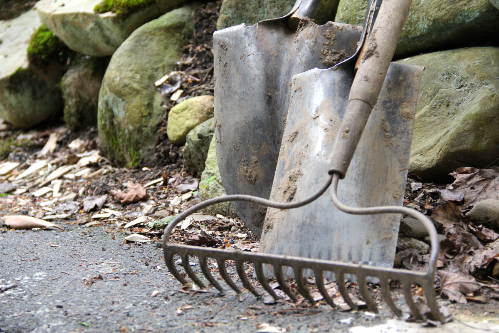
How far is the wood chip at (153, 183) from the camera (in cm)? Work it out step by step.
Edges: (142, 186), (163, 178)
Physical span ≈ 18.6 cm
Span in pixels = √((163 - 142)² + (186 - 178)²) = 22 px
Focal length ≈ 390 px
Depth = focal length · physical span / span in pixels = 390 · 18.6 / 22 = 329.7 cm
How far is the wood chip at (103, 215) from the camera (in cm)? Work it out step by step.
Edges: (91, 216), (111, 214)
Physical span ≈ 15.4 cm
Span in pixels = √((111 - 91)² + (216 - 214)²) = 20 px
Depth = focal length · physical span / span in pixels = 390 · 15.4 / 20 = 300.3 cm
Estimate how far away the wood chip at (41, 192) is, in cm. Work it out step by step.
Edges: (33, 195), (50, 187)
Physical span ≈ 18.3 cm
Span in pixels = √((50 - 33)² + (195 - 187)²) = 19 px
Depth = focal length · physical span / span in pixels = 390 · 18.3 / 19 = 375.6 cm
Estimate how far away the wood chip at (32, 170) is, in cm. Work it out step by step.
Edges: (14, 179), (47, 161)
Physical span ≈ 41.9 cm
Span in pixels = √((47 - 14)² + (179 - 161)²) = 38 px
Depth = focal length · physical span / span in pixels = 390 · 41.9 / 38 = 430.0 cm
